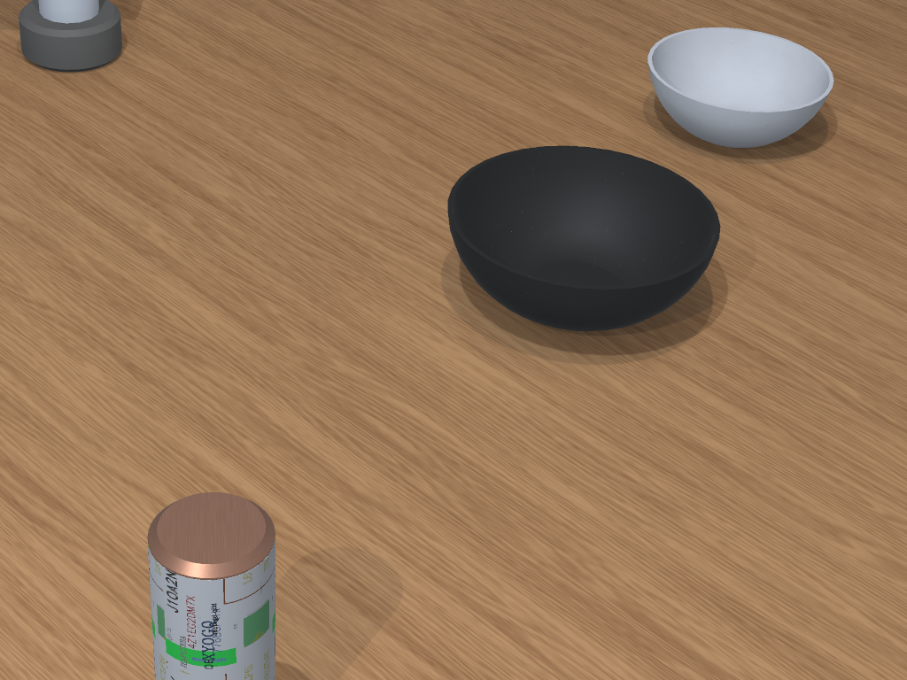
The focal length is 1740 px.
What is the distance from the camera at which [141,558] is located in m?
0.902

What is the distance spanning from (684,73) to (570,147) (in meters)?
0.226

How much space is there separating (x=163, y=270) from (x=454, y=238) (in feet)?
0.637

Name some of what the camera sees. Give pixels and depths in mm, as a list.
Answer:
- bowl (581,235): 1164 mm

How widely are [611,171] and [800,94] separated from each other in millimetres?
241

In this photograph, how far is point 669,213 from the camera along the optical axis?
3.750 feet

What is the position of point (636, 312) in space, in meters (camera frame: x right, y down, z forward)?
(0.110, -0.016, 1.046)

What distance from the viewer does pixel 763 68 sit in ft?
4.431

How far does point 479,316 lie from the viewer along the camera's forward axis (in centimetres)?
110.0

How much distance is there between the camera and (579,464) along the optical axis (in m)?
0.986

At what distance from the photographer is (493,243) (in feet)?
3.736

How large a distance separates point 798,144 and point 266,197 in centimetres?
40.7

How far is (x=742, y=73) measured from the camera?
1.355 m

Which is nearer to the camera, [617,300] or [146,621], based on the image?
[146,621]

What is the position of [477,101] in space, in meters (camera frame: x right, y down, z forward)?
(0.019, -0.183, 1.335)

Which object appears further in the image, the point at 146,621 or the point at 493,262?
the point at 493,262

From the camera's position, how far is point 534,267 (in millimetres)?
1142

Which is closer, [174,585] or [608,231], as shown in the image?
[174,585]
